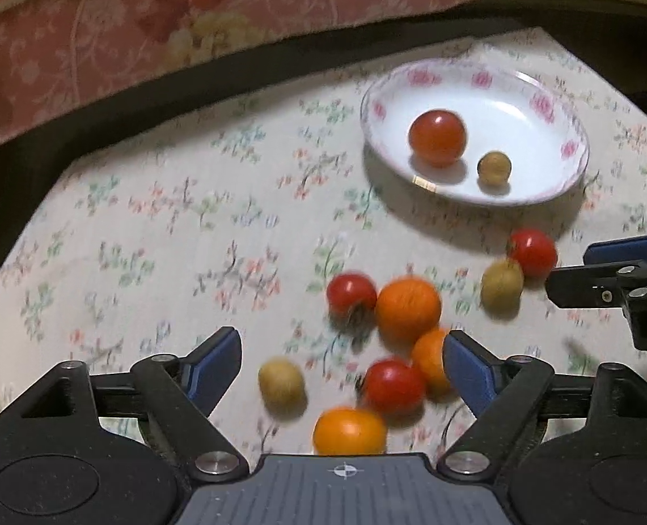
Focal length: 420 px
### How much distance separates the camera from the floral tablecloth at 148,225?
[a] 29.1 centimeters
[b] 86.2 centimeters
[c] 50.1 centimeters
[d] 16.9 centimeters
[a]

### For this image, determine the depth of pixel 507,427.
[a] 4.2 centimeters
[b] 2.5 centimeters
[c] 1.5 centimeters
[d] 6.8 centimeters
[d]

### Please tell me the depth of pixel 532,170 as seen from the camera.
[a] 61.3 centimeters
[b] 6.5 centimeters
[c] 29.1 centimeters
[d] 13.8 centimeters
[c]

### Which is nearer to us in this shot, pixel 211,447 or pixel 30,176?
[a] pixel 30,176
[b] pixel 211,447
[b]

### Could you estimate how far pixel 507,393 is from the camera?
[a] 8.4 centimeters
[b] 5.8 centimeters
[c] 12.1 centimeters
[a]

